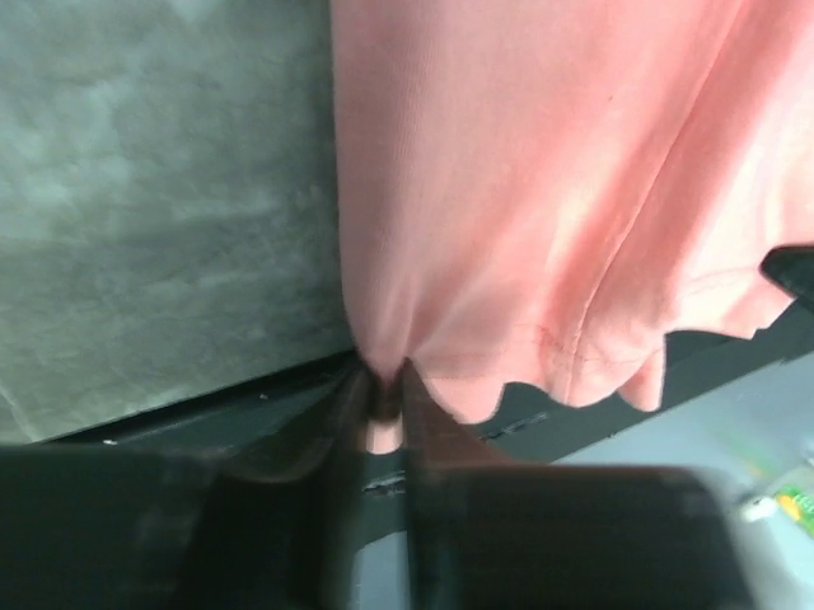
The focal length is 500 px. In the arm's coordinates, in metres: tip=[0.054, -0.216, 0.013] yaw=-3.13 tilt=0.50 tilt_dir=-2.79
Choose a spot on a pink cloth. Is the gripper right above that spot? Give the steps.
Pink cloth: at (575, 174)
Going straight down, the gripper lands at: (376, 353)
Offset right in the picture ~ 0.058 m
Offset up in the picture ~ 0.050 m
Picture right, in the arm's axes = (cos(yaw), sin(yaw)) = (cos(-3.13), sin(-3.13)) = (-1.000, -0.012)
Picture up, in the arm's axes = (-sin(yaw), cos(yaw)) = (0.012, -1.000)
Move = offset right * picture right + offset up * picture up = 0.058 * (-1.000, -0.012) + 0.050 * (0.012, -1.000) = (-0.057, -0.051) m
Goal = tip + move = (0.054, -0.216) + (-0.057, -0.051) = (-0.003, -0.267) m
Length of the move = sqrt((-0.057)**2 + (-0.051)**2) = 0.076 m
Lined up (within 0.02 m)? 0.076 >= 0.02, so no
